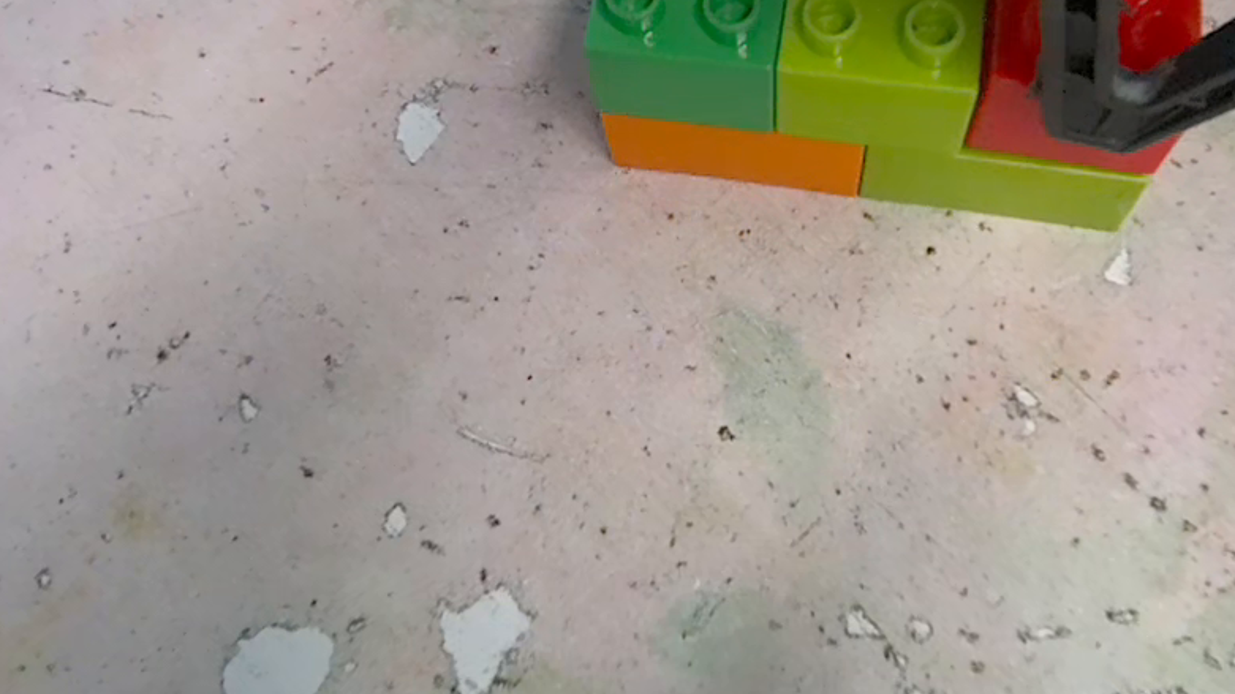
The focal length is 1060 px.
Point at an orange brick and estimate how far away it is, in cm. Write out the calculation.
Position in the image: (652, 147)
Opposite edges: (608, 137), (862, 171)
Span in the image = √((862 − 608)² + (171 − 137)²) = 256 px
True span ≈ 4.6 cm
Distance from the camera = focal length × true span ÷ span in the image = 1060 × 4.6 ÷ 256 = 19.0 cm
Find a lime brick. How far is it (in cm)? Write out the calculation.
Position in the image: (957, 181)
Opposite edges: (865, 167), (1136, 204)
Span in the image = √((1136 − 865)² + (204 − 167)²) = 274 px
True span ≈ 4.7 cm
Distance from the camera = focal length × true span ÷ span in the image = 1060 × 4.7 ÷ 274 = 18.2 cm
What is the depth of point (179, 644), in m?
0.18
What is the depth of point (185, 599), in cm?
18.2
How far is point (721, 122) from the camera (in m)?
0.18
